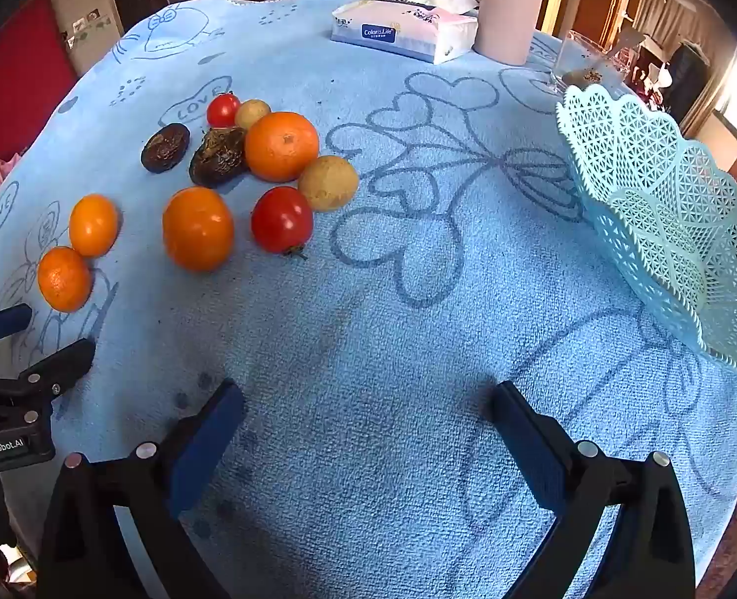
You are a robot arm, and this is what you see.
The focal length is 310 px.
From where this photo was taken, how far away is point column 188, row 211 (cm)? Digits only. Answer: 11
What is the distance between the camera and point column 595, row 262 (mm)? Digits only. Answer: 129
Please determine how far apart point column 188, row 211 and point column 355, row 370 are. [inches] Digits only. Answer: 4
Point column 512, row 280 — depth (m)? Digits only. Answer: 0.12
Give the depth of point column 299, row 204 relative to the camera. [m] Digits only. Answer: 0.12
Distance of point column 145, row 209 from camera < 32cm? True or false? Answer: true
